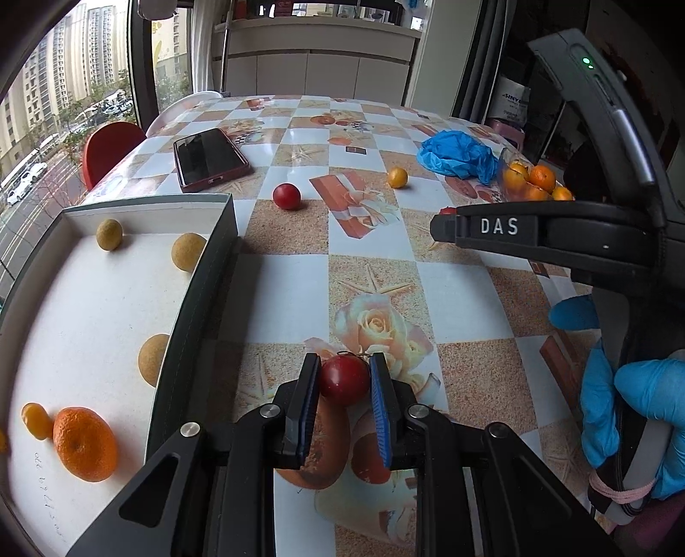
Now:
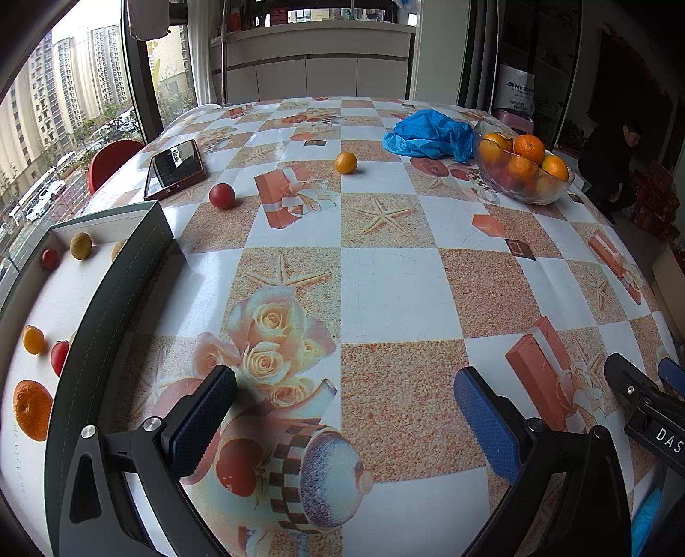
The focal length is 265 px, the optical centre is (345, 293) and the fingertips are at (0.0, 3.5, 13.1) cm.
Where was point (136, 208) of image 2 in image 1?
[191, 199]
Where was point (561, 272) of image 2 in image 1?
[566, 288]
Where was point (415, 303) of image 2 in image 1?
[479, 311]
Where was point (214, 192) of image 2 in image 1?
[279, 191]
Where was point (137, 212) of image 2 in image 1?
[194, 203]
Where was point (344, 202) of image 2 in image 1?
[405, 217]
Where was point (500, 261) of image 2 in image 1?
[527, 278]
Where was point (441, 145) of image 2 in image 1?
[470, 167]
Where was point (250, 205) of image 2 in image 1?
[318, 210]
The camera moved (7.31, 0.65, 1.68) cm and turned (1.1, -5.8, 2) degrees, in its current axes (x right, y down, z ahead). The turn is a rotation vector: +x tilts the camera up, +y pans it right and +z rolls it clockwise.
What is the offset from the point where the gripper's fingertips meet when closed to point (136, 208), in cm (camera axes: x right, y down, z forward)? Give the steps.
Same point in image 1: (191, 199)
Lens distortion: too large to triangulate
Depth ≈ 15.1 cm
Right of the camera ≈ -16.3 cm
Down from the camera ≈ -6.6 cm
From the fingertips = (right, down, depth) - fingertips = (-16.3, -6.6, 15.1) - (0.0, 3.5, 13.1) = (-16.3, -10.1, 2.0) cm
Between the fingers? no
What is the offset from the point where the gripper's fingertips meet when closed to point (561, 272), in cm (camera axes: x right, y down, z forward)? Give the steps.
Same point in image 1: (566, 288)
Lens distortion: too large to triangulate
Depth ≈ 16.1 cm
Right of the camera ≈ 17.5 cm
Down from the camera ≈ -1.7 cm
From the fingertips = (right, down, depth) - fingertips = (17.5, -1.7, 16.1) - (0.0, 3.5, 13.1) = (17.5, -5.2, 3.0) cm
Between the fingers? no
